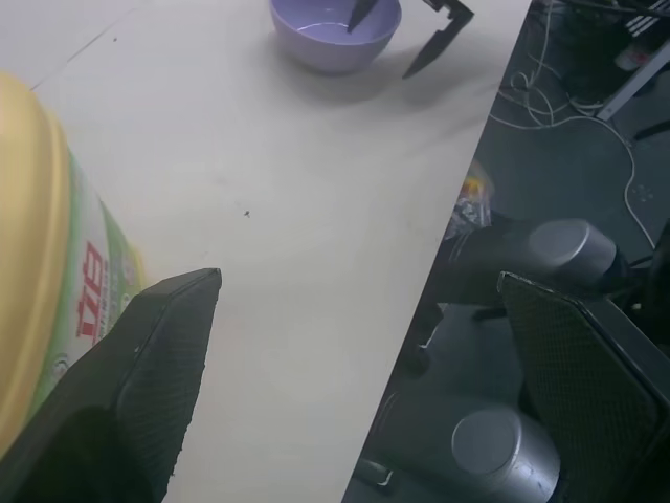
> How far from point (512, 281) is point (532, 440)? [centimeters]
Somewhere around 29.1 cm.
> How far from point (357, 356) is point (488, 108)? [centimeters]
Somewhere around 28.1 cm.
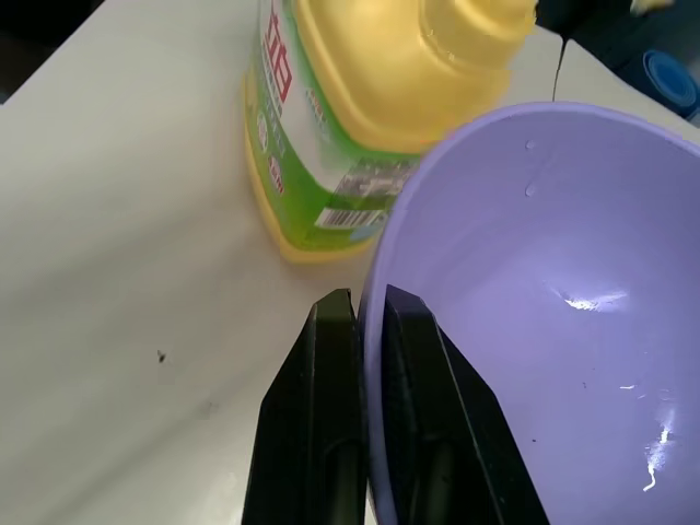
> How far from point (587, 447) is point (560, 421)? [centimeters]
Somewhere around 1.1 cm.
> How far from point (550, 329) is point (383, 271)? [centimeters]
Somewhere around 8.4 cm.
